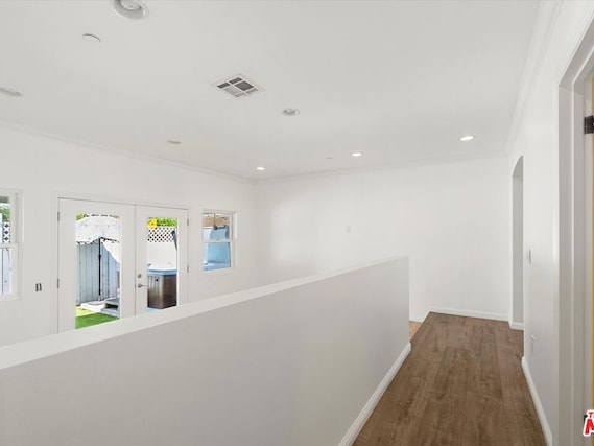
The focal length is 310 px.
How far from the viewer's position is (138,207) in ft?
14.8

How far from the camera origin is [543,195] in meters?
1.97

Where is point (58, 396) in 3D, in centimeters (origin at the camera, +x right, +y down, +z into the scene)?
(-52, 38, 69)

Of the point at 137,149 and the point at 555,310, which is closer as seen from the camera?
the point at 555,310

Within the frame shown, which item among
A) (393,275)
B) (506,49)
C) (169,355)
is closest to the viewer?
(169,355)

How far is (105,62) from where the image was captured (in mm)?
2156

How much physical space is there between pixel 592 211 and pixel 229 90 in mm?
2488

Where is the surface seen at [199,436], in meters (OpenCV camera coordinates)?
(-0.32, 0.69, 1.02)

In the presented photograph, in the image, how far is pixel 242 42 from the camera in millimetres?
1952

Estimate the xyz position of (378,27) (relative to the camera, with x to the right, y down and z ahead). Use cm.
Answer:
(47, -113, 180)

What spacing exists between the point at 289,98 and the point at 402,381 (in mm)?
2732

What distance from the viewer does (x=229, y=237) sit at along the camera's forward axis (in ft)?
20.6

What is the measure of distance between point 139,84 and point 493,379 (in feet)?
12.9

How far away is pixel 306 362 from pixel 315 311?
259 millimetres

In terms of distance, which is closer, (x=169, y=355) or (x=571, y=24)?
(x=169, y=355)

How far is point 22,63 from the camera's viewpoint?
7.13ft

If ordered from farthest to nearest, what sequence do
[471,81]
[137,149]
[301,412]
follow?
[137,149] → [471,81] → [301,412]

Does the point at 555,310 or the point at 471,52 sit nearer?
the point at 555,310

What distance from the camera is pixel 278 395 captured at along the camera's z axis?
1399mm

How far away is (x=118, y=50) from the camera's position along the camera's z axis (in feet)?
6.65

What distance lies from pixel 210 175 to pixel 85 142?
6.91 ft

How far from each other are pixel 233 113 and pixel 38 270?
9.20 ft

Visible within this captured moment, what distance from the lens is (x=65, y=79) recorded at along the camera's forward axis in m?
2.40
